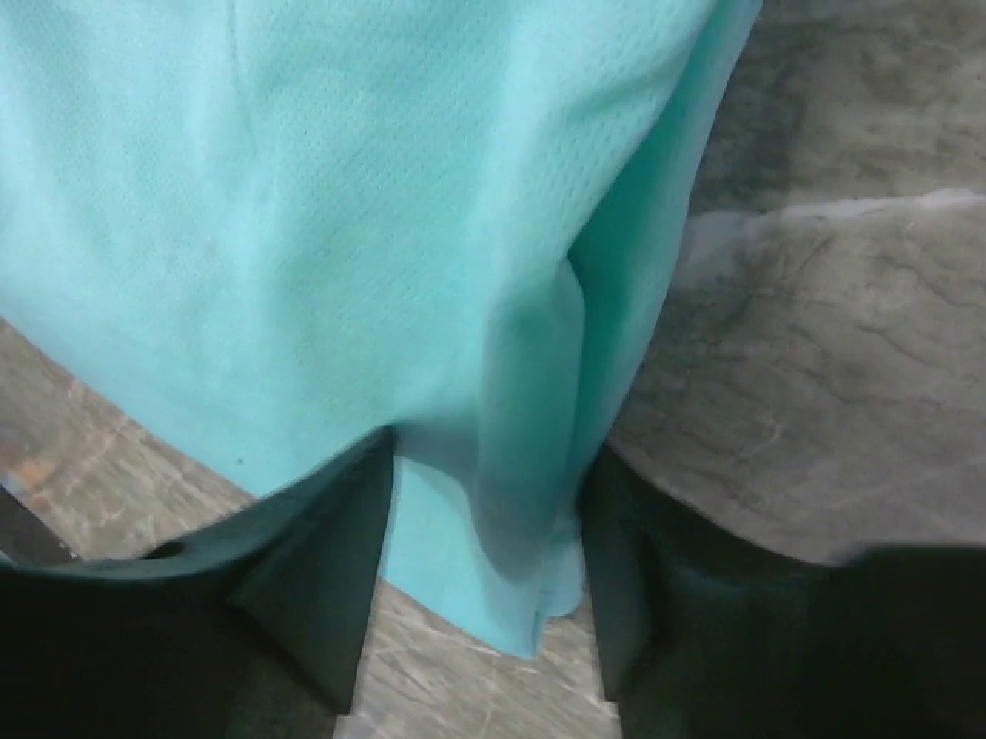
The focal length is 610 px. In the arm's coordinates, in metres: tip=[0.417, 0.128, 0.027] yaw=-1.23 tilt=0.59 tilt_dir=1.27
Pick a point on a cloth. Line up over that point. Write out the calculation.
Cloth: at (302, 224)
Going straight down, the gripper lands at: (483, 441)
Offset right in the picture ≈ -0.035 m
Offset up in the picture ≈ 0.053 m
Picture right, in the arm's axes = (cos(yaw), sin(yaw)) = (cos(-1.23), sin(-1.23)) = (0.334, -0.942)
Picture up, in the arm's axes = (-sin(yaw), cos(yaw)) = (0.942, 0.334)
Move = offset right × picture right + offset up × picture up = -0.035 × (0.334, -0.942) + 0.053 × (0.942, 0.334) = (0.038, 0.051) m
Goal = tip + move = (0.417, 0.128) + (0.038, 0.051) = (0.455, 0.179) m
Length of the move = √(0.038² + 0.051²) = 0.064 m
Lined up to begin with (within 0.02 m)? 0.064 ≥ 0.02, so no
